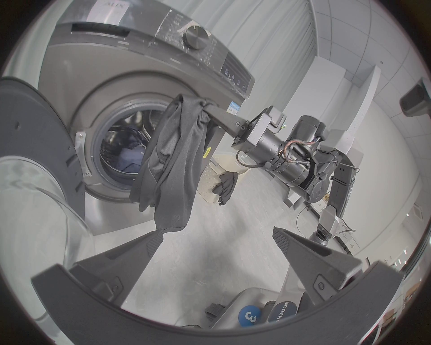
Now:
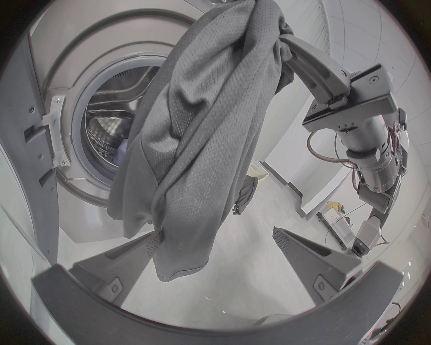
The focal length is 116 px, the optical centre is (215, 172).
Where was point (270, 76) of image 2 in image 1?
[195, 136]
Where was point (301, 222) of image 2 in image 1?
[288, 211]
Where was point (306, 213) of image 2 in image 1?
[293, 202]
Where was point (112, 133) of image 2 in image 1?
[110, 142]
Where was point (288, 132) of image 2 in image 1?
hidden
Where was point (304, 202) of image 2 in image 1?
[291, 192]
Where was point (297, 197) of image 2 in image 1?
[285, 188]
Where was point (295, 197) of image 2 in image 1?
[283, 188]
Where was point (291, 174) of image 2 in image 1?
hidden
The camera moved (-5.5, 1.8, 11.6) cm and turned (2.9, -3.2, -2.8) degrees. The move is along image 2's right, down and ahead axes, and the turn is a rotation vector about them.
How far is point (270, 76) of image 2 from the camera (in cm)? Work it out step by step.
In image 1: (195, 136)
Lens distortion: too large to triangulate
Depth by eye ≈ 6.2 cm
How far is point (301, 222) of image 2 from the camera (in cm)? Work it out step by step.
In image 1: (288, 211)
Lens distortion: too large to triangulate
Depth by eye ≈ 133.1 cm
